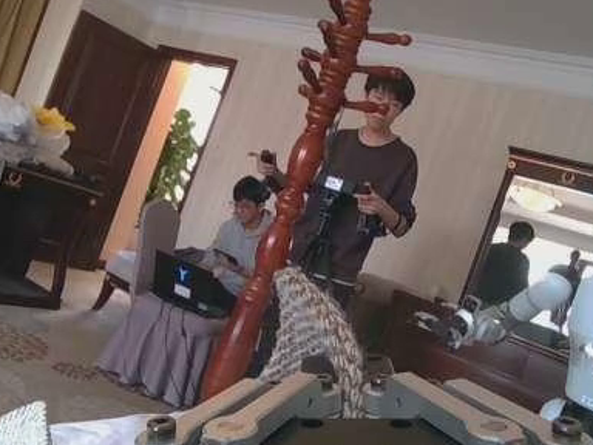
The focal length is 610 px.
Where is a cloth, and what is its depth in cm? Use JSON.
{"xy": [159, 349], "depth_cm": 293.3}
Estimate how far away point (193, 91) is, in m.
5.276
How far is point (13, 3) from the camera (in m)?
5.164
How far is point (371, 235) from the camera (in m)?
2.394
